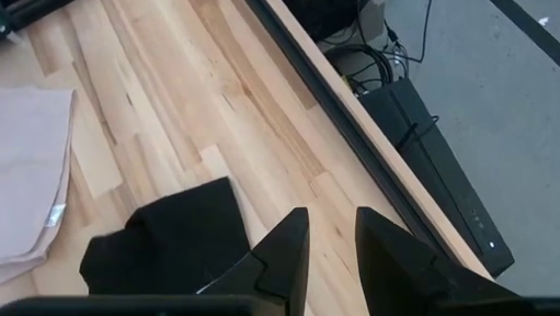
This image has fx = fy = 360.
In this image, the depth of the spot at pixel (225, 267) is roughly 15 in.
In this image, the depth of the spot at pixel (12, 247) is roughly 16 in.
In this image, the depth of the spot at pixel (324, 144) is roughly 16 in.
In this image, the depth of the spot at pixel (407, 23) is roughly 55 in.
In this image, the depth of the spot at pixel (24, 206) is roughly 17 in.
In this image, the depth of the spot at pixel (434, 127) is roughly 30 in.
